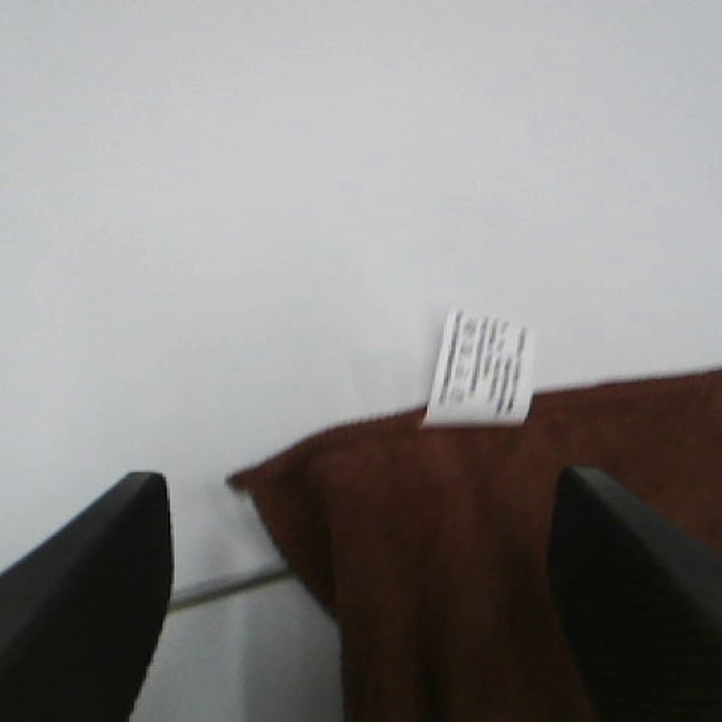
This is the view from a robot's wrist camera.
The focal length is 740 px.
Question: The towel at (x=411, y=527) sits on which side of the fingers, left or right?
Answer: Right

